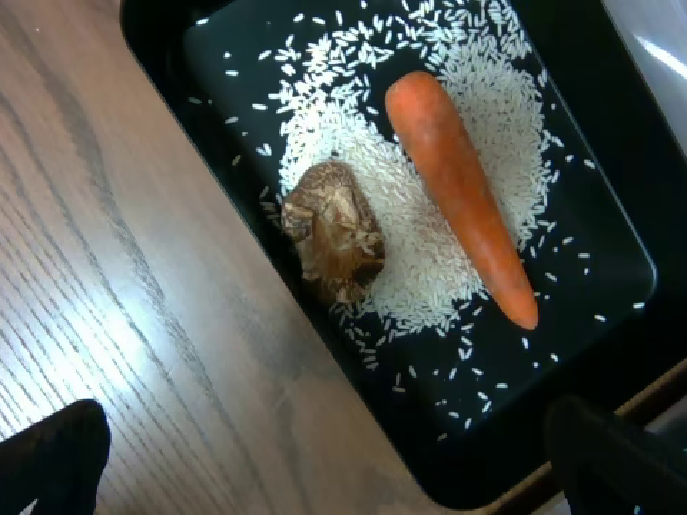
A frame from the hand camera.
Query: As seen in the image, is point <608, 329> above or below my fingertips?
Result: Point <608, 329> appears above the fingertips in the image.
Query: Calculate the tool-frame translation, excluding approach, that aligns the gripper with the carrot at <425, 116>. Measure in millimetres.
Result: It's 44 mm right and 38 mm up.
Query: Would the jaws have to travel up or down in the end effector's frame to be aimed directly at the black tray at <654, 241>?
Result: Move the gripper down.
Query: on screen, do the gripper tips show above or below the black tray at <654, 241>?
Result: In the picture, the gripper tips are below the black tray at <654, 241>.
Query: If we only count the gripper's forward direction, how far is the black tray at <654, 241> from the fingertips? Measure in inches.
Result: Looks like 6.2 in.
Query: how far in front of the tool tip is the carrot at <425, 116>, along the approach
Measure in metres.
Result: The carrot at <425, 116>: 0.144 m.
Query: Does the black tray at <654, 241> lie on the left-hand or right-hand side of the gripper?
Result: I'm going with right.
